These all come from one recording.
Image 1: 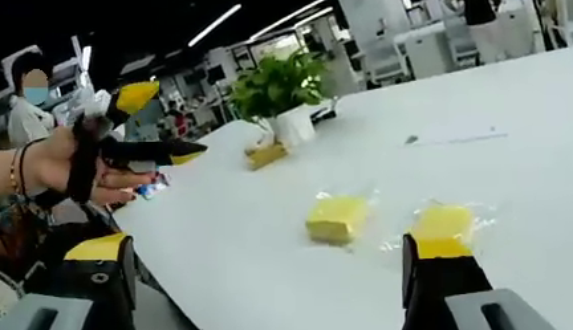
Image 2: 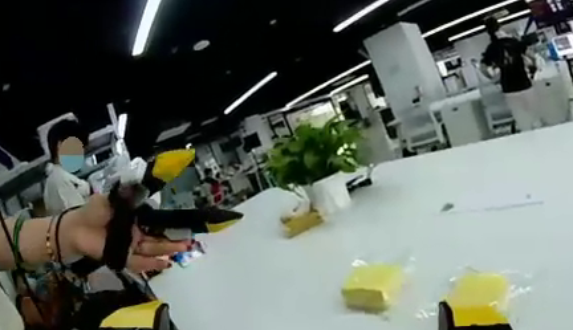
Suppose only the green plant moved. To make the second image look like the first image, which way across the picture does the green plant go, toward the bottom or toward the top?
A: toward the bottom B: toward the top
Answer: B
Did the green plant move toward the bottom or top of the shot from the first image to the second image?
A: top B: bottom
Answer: B
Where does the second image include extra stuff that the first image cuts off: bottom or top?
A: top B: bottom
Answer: A
